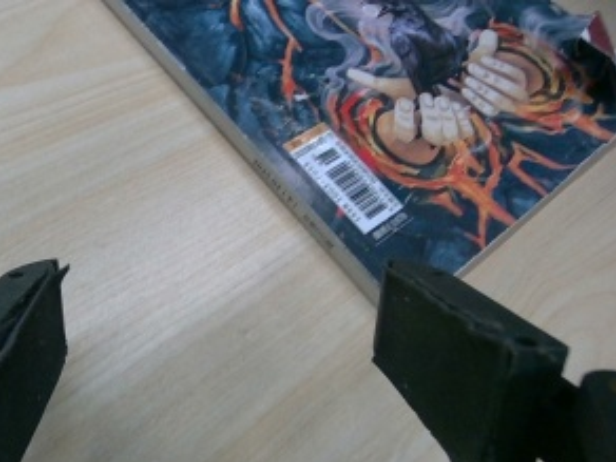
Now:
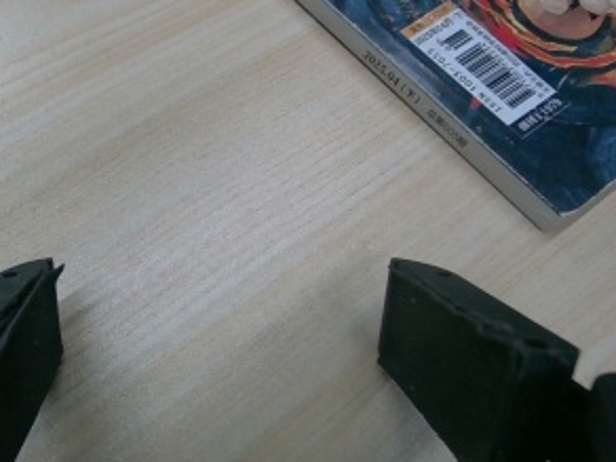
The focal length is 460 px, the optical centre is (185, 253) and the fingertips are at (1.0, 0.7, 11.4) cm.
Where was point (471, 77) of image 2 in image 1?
[337, 190]
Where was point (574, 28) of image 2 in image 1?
[419, 155]
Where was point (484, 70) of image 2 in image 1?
[348, 184]
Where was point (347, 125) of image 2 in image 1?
[234, 223]
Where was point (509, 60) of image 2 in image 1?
[368, 177]
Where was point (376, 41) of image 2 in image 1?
[262, 151]
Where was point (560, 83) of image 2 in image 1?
[406, 200]
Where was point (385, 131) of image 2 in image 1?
[267, 230]
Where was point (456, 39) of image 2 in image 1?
[327, 155]
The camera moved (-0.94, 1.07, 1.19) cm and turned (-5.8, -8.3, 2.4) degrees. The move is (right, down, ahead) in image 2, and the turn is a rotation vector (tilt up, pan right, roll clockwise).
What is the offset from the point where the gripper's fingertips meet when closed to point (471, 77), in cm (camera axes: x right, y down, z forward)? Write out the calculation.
In image 1: (337, 190)
Lens distortion: small
Without the rotation = (337, 190) rotated by (5.8, 8.3, -2.4) degrees = (415, 128)
Disparity in x = 415 - 471 = -56 px
Pixels from centre = 415 - 185 = 230 px
Depth = (focal length · move right - pixels from centre · move ahead) / disparity = (460 · (-0.94) - 230 · 1.19) / (-56) = (-432.4 - 273.7) / (-56) = -706.1 / (-56) = 12.6 cm
Right of the camera = (x - centre x) · depth / focal length = (471 - 185) · 12.6 / 460 = 7.8 cm
Down from the camera = (y - centre y) · depth / focal length = (77 - 253) · 12.6 / 460 = -4.8 cm
Offset = (right, down, depth) - fingertips = (7.8, -4.8, 12.6) - (1.0, 0.7, 11.4) = (6.8, -5.5, 1.2) cm
Between the fingers? no
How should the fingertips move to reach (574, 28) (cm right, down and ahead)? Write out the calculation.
In image 1: (419, 155)
Lens distortion: small
Without the rotation = (419, 155) rotated by (5.8, 8.3, -2.4) degrees = (513, 81)
Disparity in x = 513 - 574 = -61 px
Pixels from centre = 513 - 185 = 328 px
Depth = (focal length · move right - pixels from centre · move ahead) / disparity = (460 · (-0.94) - 328 · 1.19) / (-61) = (-432.4 - 390.32) / (-61) = -822.72 / (-61) = 13.5 cm
Right of the camera = (x - centre x) · depth / focal length = (574 - 185) · 13.5 / 460 = 11.4 cm
Down from the camera = (y - centre y) · depth / focal length = (28 - 253) · 13.5 / 460 = -6.6 cm
Offset = (right, down, depth) - fingertips = (11.4, -6.6, 13.5) - (1.0, 0.7, 11.4) = (10.4, -7.3, 2.1) cm
Between the fingers? no
